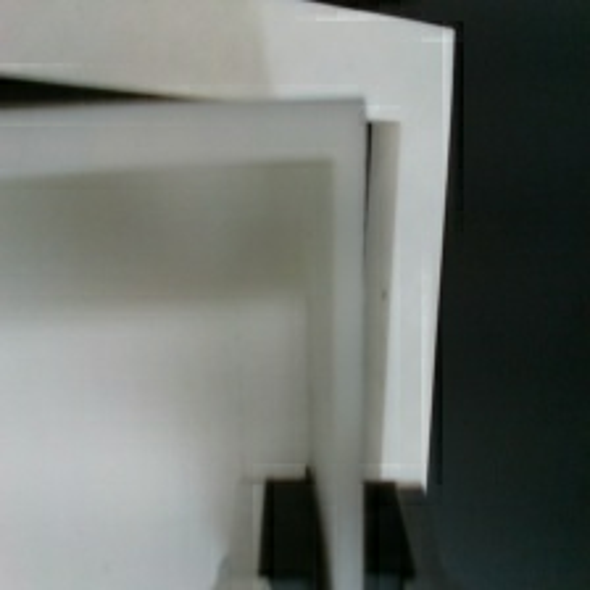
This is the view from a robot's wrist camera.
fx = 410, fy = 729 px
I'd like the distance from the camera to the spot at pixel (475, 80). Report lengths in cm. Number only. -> 18.8
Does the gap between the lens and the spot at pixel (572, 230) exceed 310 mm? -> no
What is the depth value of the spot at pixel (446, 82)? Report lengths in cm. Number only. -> 15.6
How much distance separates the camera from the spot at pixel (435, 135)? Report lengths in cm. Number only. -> 15.8
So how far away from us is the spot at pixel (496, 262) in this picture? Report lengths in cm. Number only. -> 20.0
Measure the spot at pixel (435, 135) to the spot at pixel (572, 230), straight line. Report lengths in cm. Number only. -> 9.8
